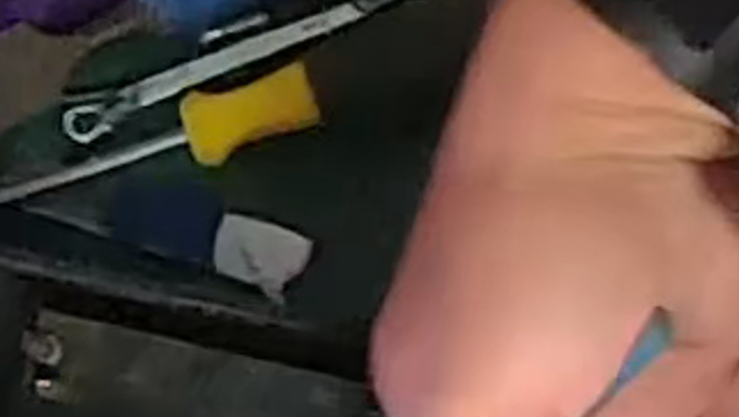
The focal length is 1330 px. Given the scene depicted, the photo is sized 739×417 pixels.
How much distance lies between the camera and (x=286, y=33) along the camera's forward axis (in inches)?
16.45

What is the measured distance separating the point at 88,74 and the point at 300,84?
6.9 cm

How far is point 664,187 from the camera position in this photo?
25.0 cm

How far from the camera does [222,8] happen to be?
1.360ft

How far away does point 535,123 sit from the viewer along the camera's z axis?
240 mm

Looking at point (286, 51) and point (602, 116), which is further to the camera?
point (286, 51)

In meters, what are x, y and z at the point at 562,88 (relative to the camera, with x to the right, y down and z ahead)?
(0.035, -0.022, 0.241)

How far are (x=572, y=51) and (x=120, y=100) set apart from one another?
0.675 feet

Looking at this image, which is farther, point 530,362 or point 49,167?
point 49,167

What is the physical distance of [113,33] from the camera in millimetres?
412

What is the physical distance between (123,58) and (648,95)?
8.49 inches

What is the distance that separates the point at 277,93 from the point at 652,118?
174mm

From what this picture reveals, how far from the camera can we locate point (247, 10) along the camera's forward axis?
0.42 metres

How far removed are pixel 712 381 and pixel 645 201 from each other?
5.9cm

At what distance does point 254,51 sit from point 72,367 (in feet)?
0.41

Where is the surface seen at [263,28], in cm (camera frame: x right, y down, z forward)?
(-3.4, -5.7, 41.8)

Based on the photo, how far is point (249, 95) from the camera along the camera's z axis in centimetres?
39.9

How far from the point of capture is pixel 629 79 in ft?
0.79

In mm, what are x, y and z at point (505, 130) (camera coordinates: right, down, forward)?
(24, -14, 240)

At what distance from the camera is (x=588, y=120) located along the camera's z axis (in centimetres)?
24.0

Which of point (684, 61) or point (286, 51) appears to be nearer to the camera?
point (684, 61)
